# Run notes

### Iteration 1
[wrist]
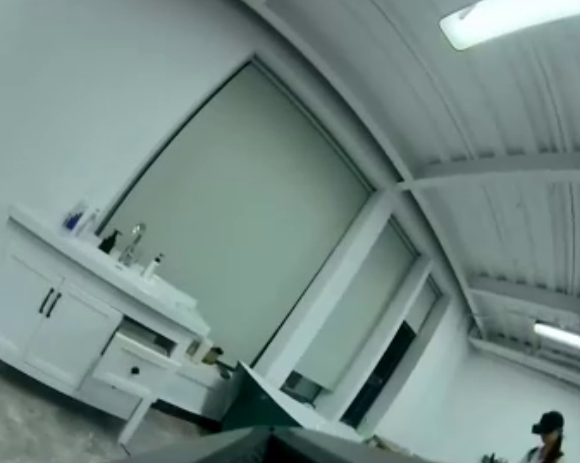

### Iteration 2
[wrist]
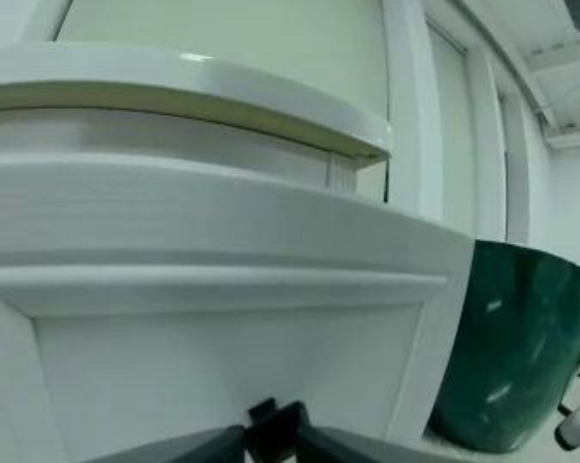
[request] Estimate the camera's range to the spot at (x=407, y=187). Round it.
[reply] approx. 1.3 m
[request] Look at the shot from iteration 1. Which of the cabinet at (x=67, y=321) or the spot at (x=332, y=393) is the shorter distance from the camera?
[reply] the cabinet at (x=67, y=321)
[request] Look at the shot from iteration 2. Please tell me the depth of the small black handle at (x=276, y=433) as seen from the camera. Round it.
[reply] approx. 0.1 m
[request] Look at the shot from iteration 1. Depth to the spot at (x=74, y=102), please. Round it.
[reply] approx. 1.2 m
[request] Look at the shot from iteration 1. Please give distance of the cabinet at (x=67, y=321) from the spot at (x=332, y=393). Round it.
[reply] approx. 2.4 m
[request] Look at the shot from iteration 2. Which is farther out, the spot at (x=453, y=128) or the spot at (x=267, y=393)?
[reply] the spot at (x=453, y=128)
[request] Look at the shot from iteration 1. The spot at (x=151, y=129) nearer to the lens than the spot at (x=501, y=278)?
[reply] yes
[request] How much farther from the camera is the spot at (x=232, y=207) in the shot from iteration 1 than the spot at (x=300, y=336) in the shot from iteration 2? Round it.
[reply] 1.7 m
